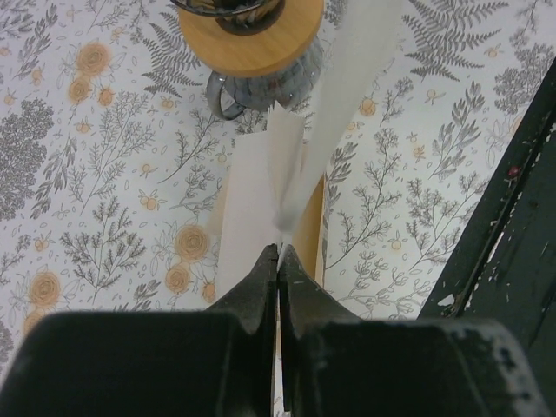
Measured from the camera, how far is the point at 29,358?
0.106ft

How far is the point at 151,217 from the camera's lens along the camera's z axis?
373 mm

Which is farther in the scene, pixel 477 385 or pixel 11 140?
pixel 11 140

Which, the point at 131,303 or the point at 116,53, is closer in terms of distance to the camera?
the point at 131,303

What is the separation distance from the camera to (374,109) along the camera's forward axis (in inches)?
13.90

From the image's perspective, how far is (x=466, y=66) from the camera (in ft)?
1.132

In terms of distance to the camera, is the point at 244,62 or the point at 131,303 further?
the point at 131,303

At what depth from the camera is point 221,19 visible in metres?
0.265

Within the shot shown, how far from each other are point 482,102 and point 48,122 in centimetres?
49.2

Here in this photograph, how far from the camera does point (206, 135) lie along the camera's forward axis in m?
0.377

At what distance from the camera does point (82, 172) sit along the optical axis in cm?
39.4

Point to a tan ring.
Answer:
(261, 43)

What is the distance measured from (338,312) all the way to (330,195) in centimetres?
27.2

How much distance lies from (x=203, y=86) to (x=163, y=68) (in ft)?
0.189

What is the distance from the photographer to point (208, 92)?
0.981 ft

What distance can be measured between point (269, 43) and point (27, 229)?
35.2 centimetres

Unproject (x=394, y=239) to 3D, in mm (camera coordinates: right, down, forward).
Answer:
(109, 29, 332)

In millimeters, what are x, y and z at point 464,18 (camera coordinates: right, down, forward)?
(190, -200, 352)

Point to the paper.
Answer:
[261,173]
